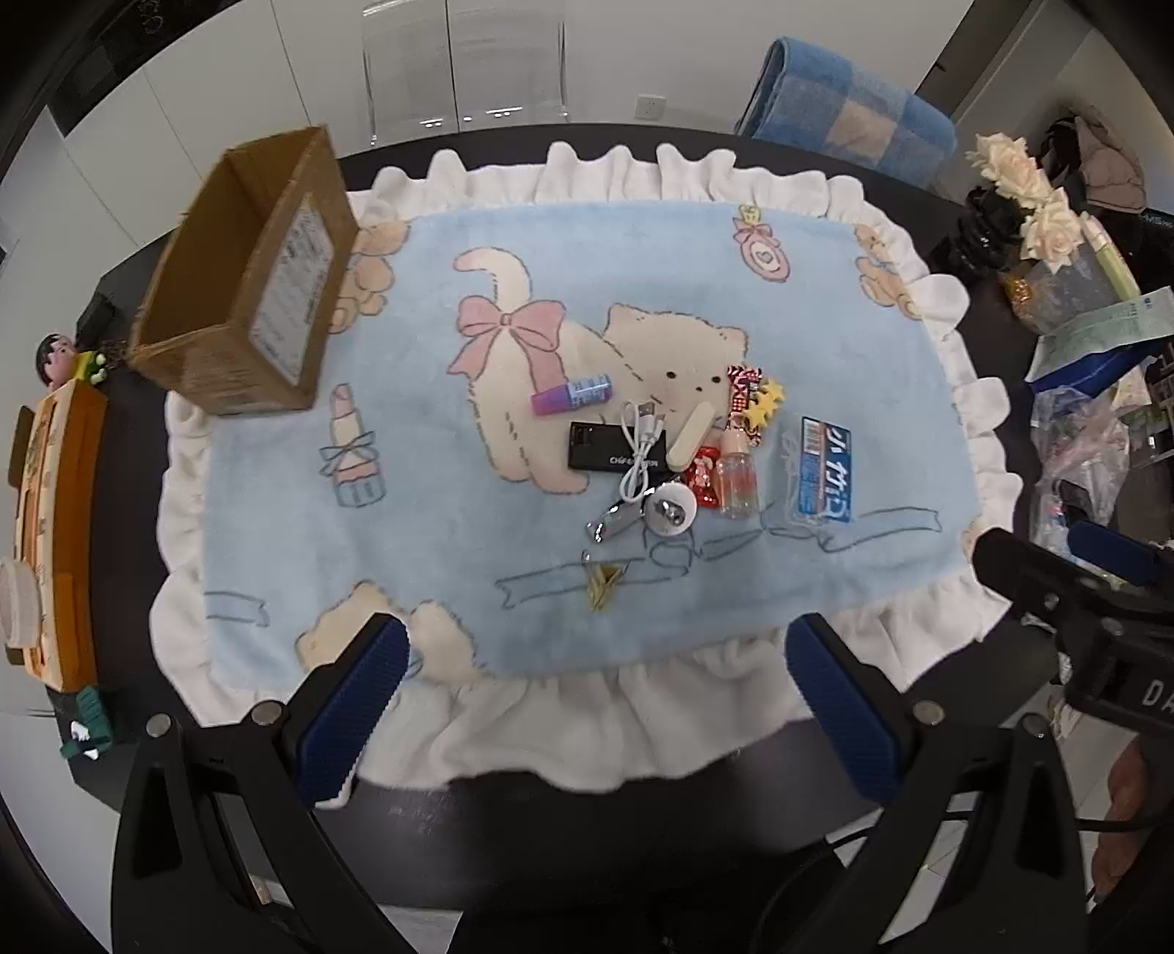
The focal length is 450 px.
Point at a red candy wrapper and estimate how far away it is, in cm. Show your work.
Position in the image: (698, 478)
Opposite edges: (700, 505), (701, 447)
Apparent span = √((701 − 700)² + (505 − 447)²) = 58 px
True span ≈ 4.2 cm
Distance = focal length × true span ÷ apparent span = 450 × 4.2 ÷ 58 = 32.6 cm
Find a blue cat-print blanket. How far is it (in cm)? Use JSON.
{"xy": [422, 492], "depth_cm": 29.1}
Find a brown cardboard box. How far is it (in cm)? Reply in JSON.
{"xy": [238, 306], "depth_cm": 17.5}
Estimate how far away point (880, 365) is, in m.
0.362
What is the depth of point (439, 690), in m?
0.259
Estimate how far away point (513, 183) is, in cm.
36.9
